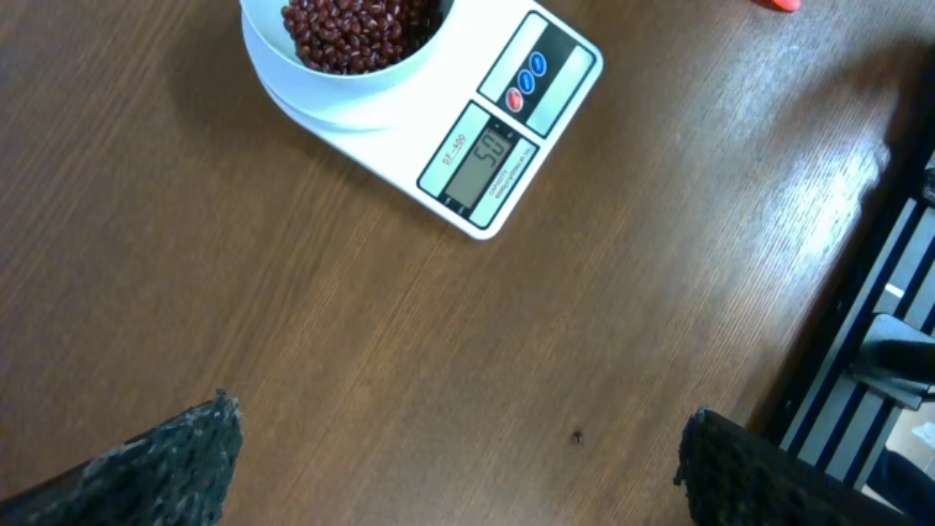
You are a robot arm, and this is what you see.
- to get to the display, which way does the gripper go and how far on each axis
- 1.5 centimeters to the right / 0.4 centimeters up / 24.4 centimeters forward.
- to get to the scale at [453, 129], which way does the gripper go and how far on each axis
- 1.0 centimeters to the left / 1.5 centimeters up / 24.6 centimeters forward.
